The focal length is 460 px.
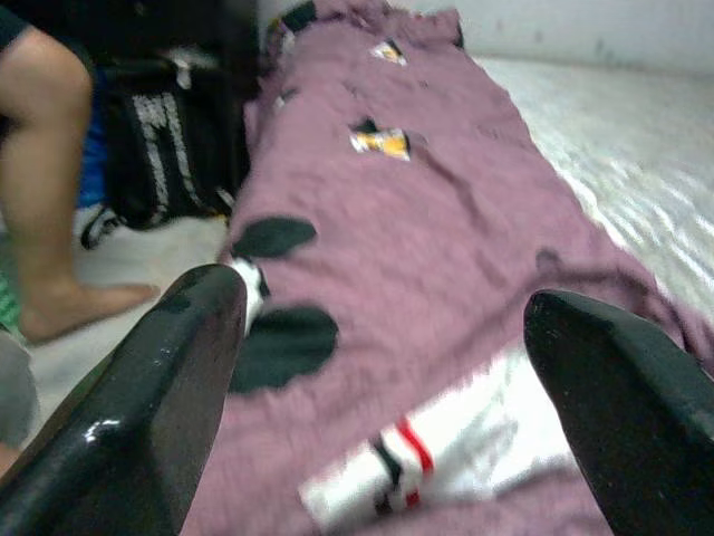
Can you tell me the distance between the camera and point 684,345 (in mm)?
296

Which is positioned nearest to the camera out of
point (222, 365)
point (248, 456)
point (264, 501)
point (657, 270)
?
point (222, 365)

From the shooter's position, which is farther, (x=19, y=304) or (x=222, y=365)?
(x=19, y=304)

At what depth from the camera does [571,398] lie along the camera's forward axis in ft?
0.278

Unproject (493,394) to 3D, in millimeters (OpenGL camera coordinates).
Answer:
(76, -74, -260)

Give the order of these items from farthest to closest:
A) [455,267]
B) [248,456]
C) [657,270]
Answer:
1. [657,270]
2. [455,267]
3. [248,456]

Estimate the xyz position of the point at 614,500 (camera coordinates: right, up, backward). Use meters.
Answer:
(0.041, -0.038, -0.072)

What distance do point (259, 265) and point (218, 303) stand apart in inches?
13.68

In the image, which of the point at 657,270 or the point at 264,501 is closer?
the point at 264,501

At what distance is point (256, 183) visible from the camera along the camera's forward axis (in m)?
0.579

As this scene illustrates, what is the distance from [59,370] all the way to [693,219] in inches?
42.08

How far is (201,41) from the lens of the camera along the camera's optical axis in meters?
0.938

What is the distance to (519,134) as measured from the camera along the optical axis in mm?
775

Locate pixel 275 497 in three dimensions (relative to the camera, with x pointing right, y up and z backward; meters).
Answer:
(-0.046, -0.120, -0.234)

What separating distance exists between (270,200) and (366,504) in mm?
380

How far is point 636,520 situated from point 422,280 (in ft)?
1.102

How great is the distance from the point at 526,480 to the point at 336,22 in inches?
45.67

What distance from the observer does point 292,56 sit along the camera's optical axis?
1019 mm

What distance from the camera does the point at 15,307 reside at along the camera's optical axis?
2.873ft

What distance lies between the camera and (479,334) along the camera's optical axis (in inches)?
11.18

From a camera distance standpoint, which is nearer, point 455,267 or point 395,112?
point 455,267

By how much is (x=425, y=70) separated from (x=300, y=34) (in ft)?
1.221

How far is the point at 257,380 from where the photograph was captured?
31.9 cm
